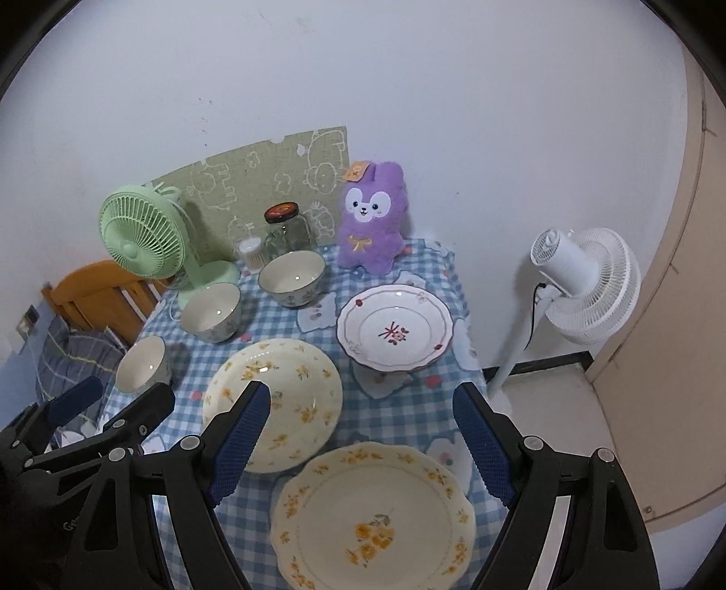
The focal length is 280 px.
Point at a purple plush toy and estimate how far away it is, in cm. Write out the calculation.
Position in the image: (374, 204)
Edge pixels: (341, 214), (402, 220)
Size in pixels = sqrt((402 - 341)**2 + (220 - 214)**2) = 61 px
Real size ~ 11.6 cm
Distance = focal length * real size / size in pixels = 280 * 11.6 / 61 = 53.2 cm
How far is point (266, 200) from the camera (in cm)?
56.5
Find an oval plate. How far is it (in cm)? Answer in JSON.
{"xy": [301, 377], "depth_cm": 39.2}
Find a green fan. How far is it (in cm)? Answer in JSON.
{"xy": [144, 234], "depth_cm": 35.8}
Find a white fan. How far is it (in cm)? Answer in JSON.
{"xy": [591, 271], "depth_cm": 44.8}
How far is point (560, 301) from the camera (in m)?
0.540
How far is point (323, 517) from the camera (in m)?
0.245
